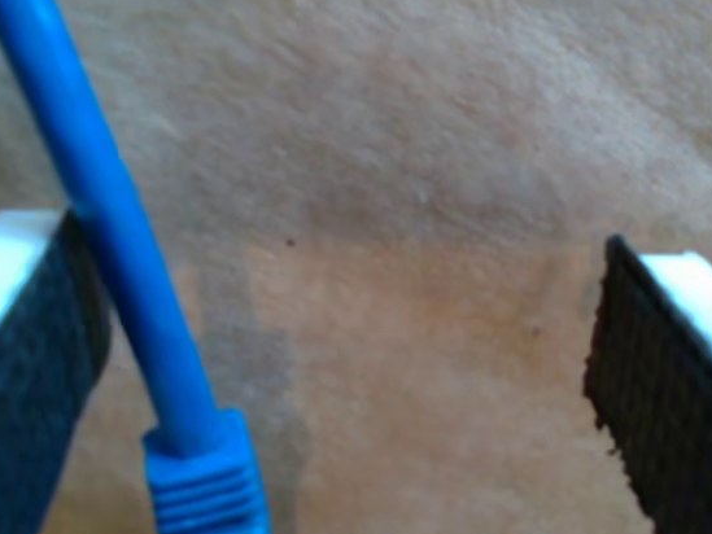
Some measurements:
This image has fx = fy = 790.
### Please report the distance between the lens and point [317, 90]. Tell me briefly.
Depth: 9.6 cm.

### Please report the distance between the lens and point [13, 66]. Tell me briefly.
Depth: 8.0 cm.

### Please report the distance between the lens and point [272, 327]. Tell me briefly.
Depth: 10.5 cm.

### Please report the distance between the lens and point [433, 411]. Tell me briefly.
Depth: 11.0 cm.

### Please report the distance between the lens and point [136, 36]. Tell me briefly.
Depth: 9.3 cm.

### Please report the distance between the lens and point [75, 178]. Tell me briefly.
Depth: 8.3 cm.

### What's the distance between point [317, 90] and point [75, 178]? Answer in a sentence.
My estimate is 3.0 cm.

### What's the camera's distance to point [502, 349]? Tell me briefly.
10.8 cm, roughly.

